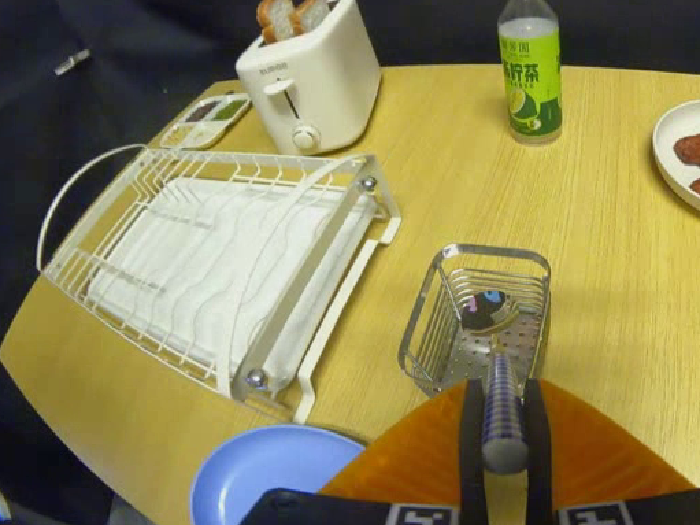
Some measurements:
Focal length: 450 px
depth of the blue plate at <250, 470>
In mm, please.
320

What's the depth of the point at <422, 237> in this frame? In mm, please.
416

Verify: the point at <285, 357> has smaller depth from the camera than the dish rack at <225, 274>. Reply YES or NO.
YES

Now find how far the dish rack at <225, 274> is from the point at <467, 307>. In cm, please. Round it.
26

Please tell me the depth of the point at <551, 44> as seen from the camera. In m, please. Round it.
0.34

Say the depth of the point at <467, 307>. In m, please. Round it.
0.32

